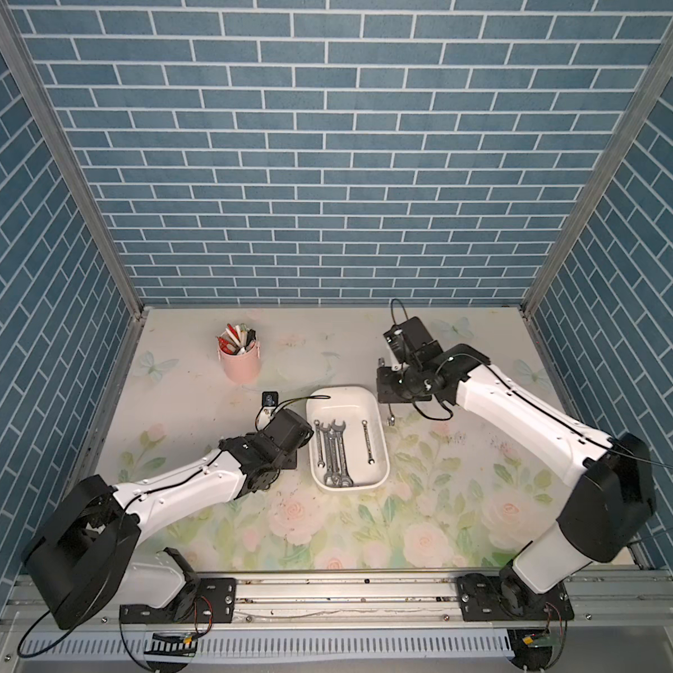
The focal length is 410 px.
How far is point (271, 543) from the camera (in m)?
0.822
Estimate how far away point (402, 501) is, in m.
0.872
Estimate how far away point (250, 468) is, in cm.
60.1
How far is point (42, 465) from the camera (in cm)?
84.2
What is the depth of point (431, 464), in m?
0.927
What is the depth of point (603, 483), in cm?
42.7
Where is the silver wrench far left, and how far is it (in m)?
(370, 459), 0.929 m
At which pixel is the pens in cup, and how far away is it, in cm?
(238, 339), 103.1 cm
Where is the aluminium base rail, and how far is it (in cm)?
(352, 596), 76.6 cm
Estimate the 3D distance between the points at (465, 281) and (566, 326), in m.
0.289
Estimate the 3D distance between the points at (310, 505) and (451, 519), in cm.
29.1
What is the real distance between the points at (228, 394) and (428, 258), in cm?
65.0
